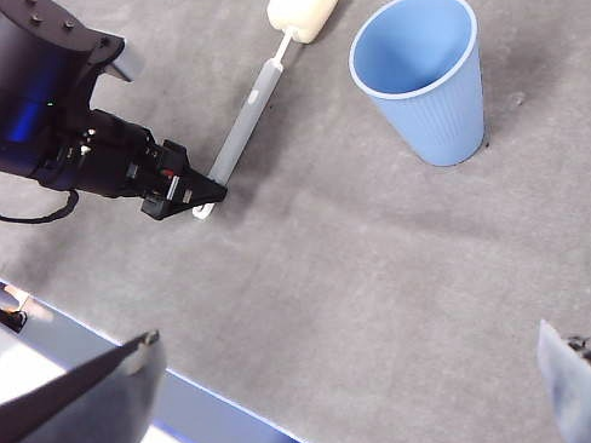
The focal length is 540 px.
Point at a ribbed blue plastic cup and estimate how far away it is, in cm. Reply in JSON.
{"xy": [416, 51], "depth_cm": 39.0}
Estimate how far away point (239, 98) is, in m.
0.541
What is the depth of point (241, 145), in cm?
50.9
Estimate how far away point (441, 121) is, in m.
0.360
